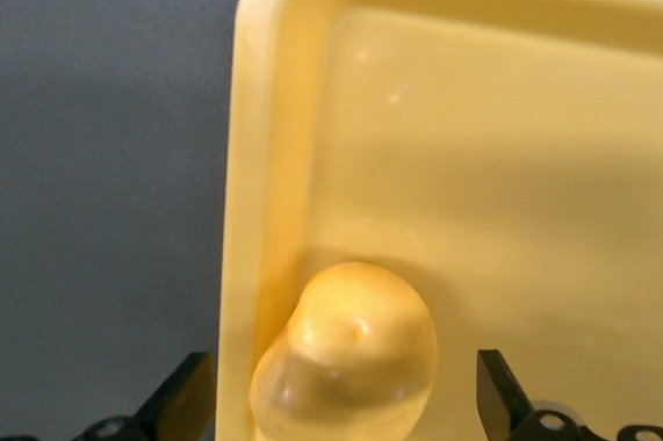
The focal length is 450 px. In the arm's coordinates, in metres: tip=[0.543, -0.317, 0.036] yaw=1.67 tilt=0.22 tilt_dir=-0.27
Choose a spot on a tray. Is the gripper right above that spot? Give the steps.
Tray: at (496, 115)
Going straight down, the gripper lands at: (346, 380)
Error right in the picture ~ 0.054 m
Error up in the picture ~ 0.091 m
Picture right, in the arm's axes = (cos(yaw), sin(yaw)) = (cos(1.67), sin(1.67)) = (-0.099, 0.995)
Picture up, in the arm's axes = (-sin(yaw), cos(yaw)) = (-0.995, -0.099)
Move = error right * picture right + error up * picture up = 0.054 * (-0.099, 0.995) + 0.091 * (-0.995, -0.099) = (-0.096, 0.045) m
New position = tip + move = (0.543, -0.317) + (-0.096, 0.045) = (0.447, -0.272) m
Distance to move = sqrt((-0.096)**2 + 0.045**2) = 0.106 m
Lined up (within 0.02 m)? 0.106 >= 0.02, so no
